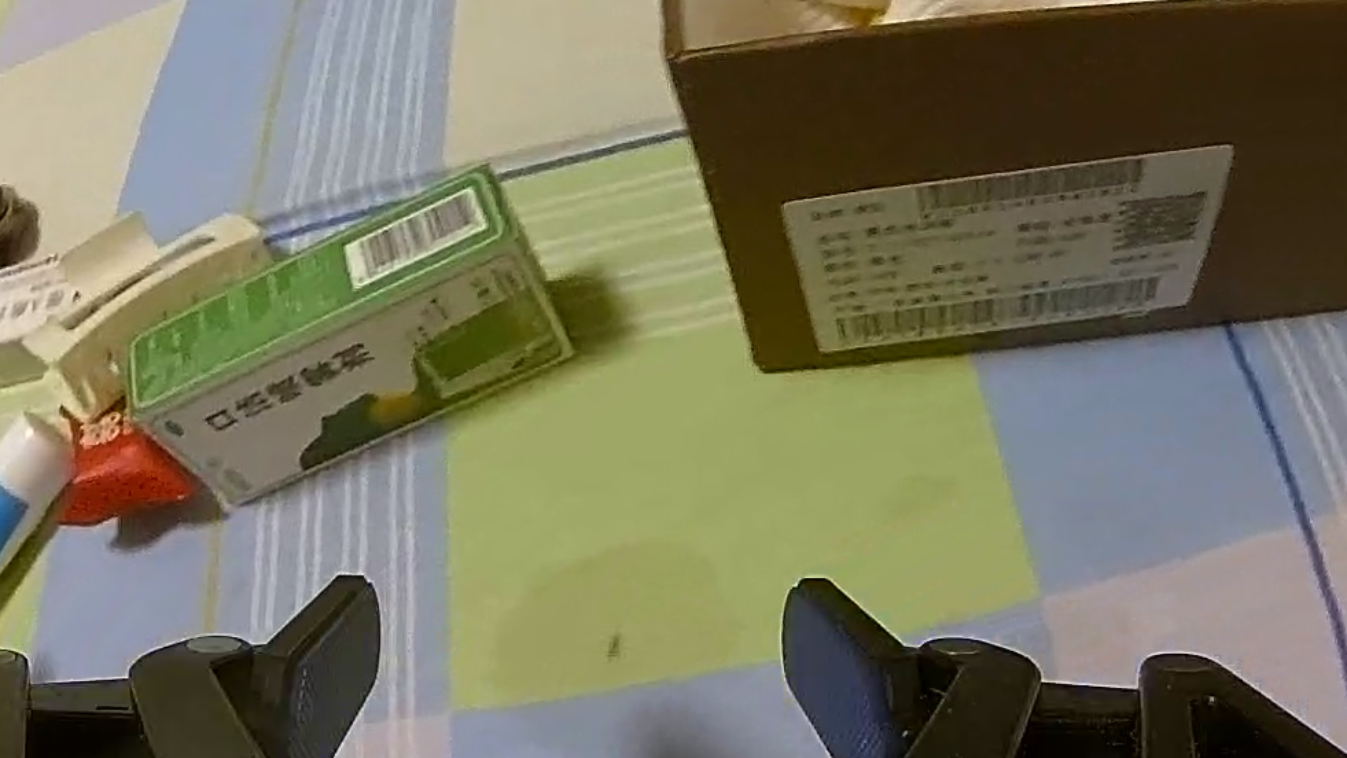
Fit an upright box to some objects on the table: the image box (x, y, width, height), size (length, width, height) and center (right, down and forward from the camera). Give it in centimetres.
- green medicine box: [129, 168, 444, 336]; [11.2, 3.2, 5.3]; [-8.7, -0.6, 27.4] cm

